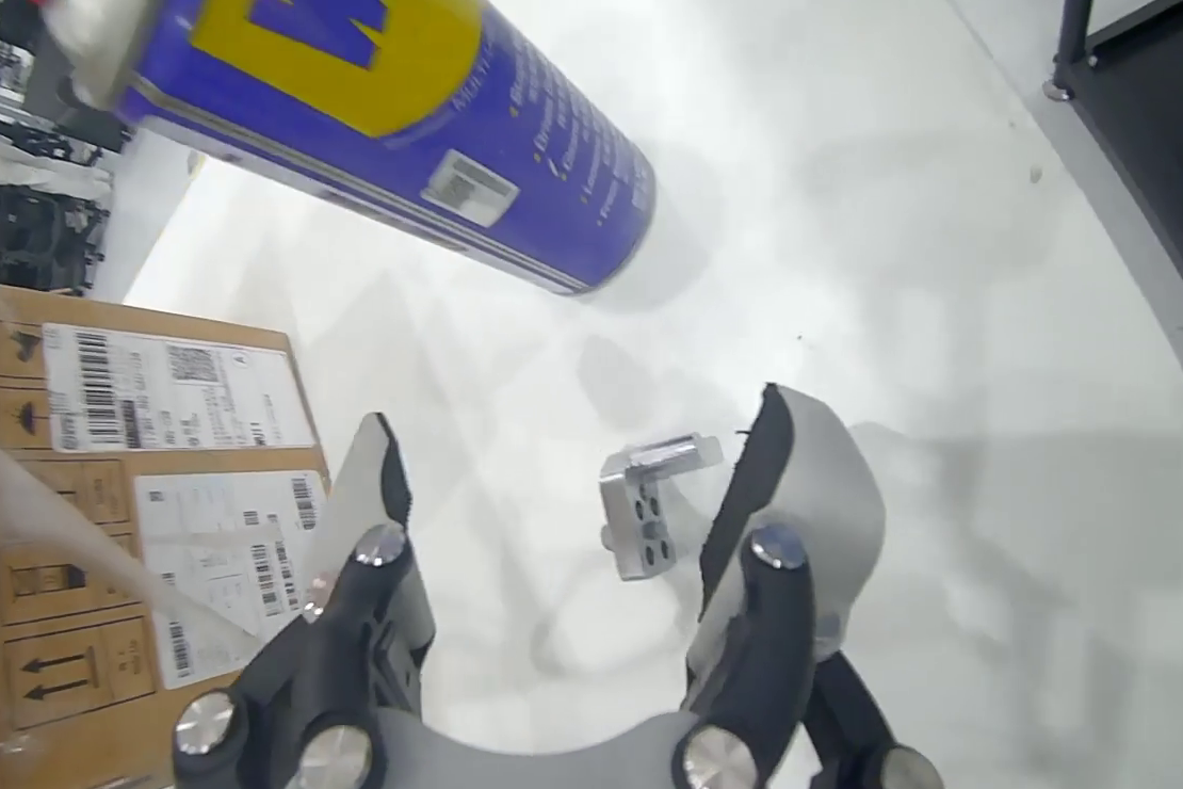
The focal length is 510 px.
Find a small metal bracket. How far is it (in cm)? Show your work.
Pixel: (643, 511)
Edge pixels: (617, 567), (671, 439)
Size in pixels = sqrt((671 - 617)^2 + (567 - 439)^2) = 139 px
Physical size ≈ 4.5 cm
Depth = focal length * physical size / size in pixels = 510 * 4.5 / 139 = 16.5 cm
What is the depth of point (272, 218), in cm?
40.5
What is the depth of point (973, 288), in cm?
13.0
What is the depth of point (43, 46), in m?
2.757
